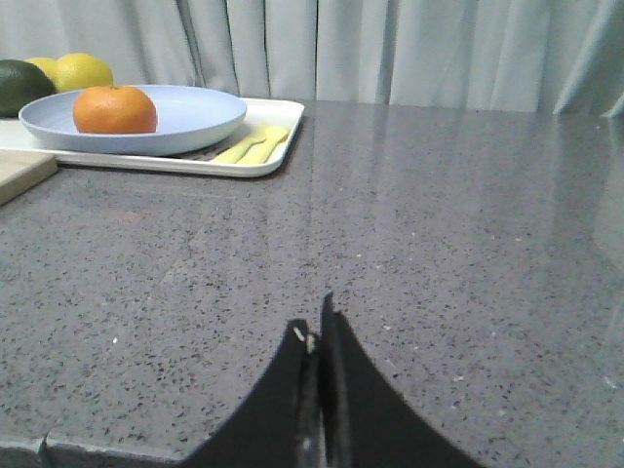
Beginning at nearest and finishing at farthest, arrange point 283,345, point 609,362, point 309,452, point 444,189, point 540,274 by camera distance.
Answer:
point 309,452 < point 283,345 < point 609,362 < point 540,274 < point 444,189

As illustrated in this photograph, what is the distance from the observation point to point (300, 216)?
36.3cm

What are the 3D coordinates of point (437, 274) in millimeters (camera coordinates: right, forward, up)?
(79, 298, -32)

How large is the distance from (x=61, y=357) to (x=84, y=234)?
123 millimetres

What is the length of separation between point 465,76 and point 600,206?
365 mm

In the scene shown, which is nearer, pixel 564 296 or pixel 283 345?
pixel 283 345

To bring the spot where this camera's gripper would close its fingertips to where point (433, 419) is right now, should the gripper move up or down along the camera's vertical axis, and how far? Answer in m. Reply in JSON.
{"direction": "down", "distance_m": 0.049}

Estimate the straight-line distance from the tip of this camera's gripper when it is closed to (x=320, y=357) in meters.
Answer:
0.023

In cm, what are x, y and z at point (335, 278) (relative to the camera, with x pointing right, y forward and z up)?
(1.6, 28.8, -3.4)

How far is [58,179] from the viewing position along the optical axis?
0.414 m

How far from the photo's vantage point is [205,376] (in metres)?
0.215

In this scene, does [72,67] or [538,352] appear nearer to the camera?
[538,352]

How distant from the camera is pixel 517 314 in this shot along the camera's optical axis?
0.265 metres

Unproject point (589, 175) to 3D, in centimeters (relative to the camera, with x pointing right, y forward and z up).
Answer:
(27.2, 47.0, 4.6)

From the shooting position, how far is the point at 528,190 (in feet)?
1.405

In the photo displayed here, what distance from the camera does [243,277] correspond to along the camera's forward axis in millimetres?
285

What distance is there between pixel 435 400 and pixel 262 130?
16.01 inches

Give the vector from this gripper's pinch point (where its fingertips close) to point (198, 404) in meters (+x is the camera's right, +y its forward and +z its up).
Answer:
(-0.049, 0.085, -0.044)

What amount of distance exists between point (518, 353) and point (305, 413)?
19.3cm

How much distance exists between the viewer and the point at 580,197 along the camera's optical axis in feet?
1.372

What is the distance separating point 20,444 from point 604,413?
235mm

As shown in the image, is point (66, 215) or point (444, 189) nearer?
point (66, 215)

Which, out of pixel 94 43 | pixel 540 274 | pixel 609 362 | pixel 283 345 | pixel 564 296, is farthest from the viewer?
pixel 94 43

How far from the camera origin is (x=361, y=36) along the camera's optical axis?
70.4 cm

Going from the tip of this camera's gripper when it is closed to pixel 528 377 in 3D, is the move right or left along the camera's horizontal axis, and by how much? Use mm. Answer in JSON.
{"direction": "right", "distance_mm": 98}

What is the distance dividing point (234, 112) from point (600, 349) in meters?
0.423

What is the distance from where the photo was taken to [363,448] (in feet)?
0.211
